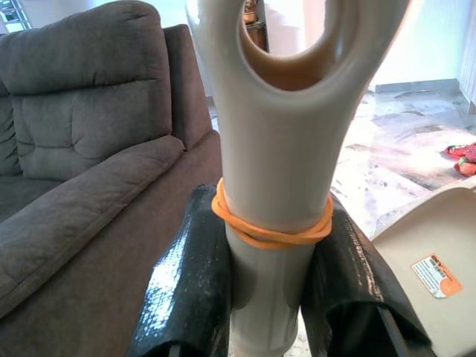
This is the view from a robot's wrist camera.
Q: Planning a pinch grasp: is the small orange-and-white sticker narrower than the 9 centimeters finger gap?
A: yep
